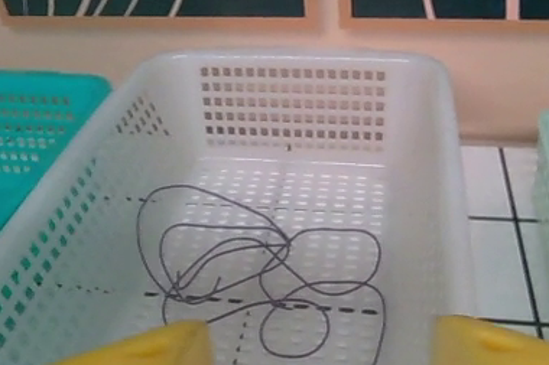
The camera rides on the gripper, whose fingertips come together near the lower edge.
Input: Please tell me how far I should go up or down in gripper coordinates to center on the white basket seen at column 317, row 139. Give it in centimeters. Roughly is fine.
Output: 16 down
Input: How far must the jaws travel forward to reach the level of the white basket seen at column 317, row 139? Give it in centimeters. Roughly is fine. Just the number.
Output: 40
